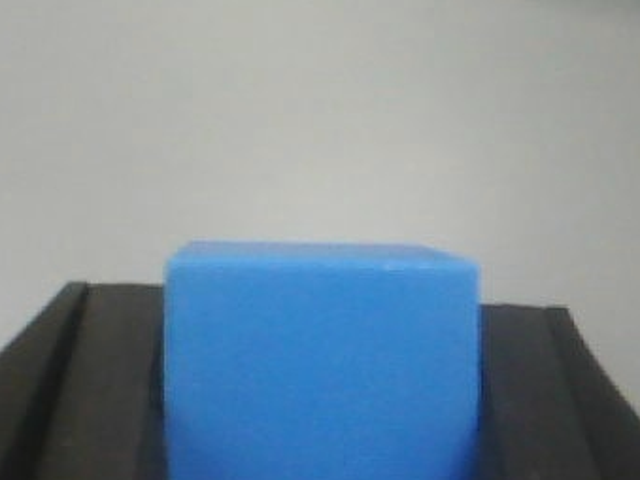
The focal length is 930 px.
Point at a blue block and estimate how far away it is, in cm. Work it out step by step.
Location: (320, 369)
Edge pixels: (165, 411), (476, 411)
Size in pixels = 476 − 165 = 311 px
Real size ≈ 3.8 cm
Depth = focal length × real size / size in pixels = 930 × 3.8 / 311 = 11.4 cm
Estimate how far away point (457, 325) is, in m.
0.113
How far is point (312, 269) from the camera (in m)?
0.110
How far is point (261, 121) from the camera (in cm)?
140.7
